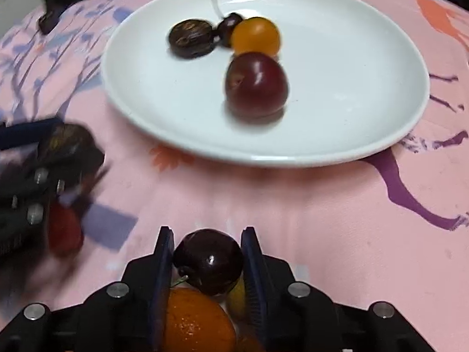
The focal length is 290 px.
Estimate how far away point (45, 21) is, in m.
0.327
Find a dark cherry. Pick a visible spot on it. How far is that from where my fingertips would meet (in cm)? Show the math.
Where the fingertips would meet: at (212, 243), depth ≈ 12.9 cm
Dark cherry: at (209, 261), depth ≈ 10.0 cm
Forward = object depth − fingertip depth = 10.0 − 12.9 = -2.9 cm
Right of the fingertips ≈ -0.1 cm
Down from the fingertips ≈ -0.1 cm
Straight-line distance = √(forward² + right² + down²) = √((-2.9)² + (-0.1)² + (-0.1)²) = 2.9 cm
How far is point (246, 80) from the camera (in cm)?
15.5
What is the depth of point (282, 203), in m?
0.153
